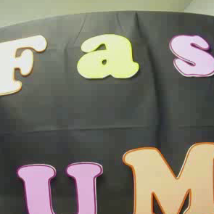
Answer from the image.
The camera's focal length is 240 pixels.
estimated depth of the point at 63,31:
45.7 in
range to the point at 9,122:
36.2 in
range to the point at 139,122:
34.8 in
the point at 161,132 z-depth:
33.8 in
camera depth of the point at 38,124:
35.6 in
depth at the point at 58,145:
34.0 in
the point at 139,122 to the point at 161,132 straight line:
3.6 in
